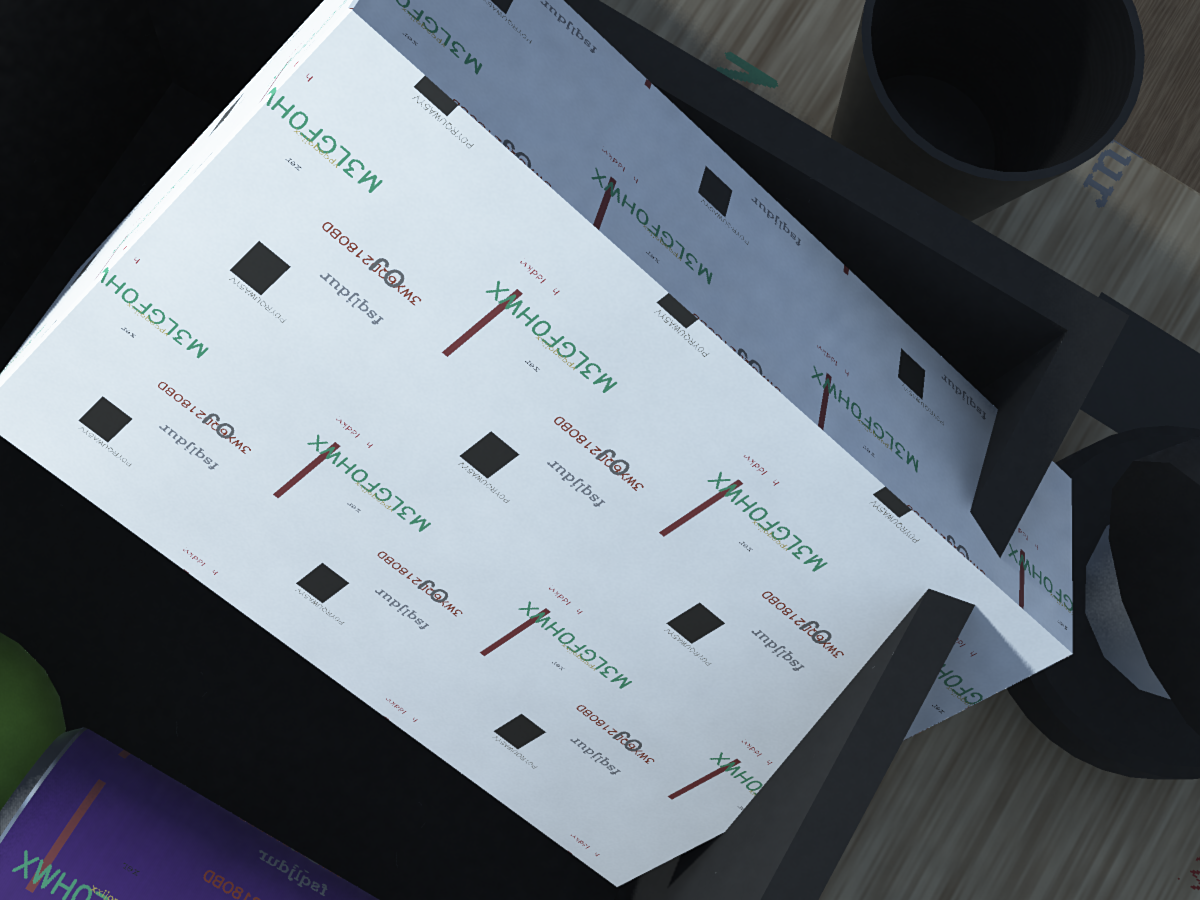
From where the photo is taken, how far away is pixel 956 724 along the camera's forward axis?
2.048 feet

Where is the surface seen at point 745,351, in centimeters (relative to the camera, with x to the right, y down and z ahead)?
(3.1, -2.1, 37.7)

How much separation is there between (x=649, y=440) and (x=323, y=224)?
0.085 metres

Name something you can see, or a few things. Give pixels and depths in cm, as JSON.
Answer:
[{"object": "cup", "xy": [988, 92], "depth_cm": 65.4}]

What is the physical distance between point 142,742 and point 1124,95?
1.249 ft

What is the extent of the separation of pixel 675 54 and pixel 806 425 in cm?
10.1

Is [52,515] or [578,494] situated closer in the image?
[578,494]

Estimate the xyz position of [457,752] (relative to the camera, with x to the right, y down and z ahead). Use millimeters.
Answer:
(-38, 80, 476)

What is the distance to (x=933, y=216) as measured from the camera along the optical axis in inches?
16.64

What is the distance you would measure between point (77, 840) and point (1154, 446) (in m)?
0.373

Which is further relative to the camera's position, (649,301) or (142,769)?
(142,769)

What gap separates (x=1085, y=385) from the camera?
419mm

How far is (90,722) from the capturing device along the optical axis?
59.1 centimetres

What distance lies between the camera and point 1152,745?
594 mm

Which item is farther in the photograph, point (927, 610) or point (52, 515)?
point (52, 515)

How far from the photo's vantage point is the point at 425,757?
600mm

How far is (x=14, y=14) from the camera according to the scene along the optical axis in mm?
487

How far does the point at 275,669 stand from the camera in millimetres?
600
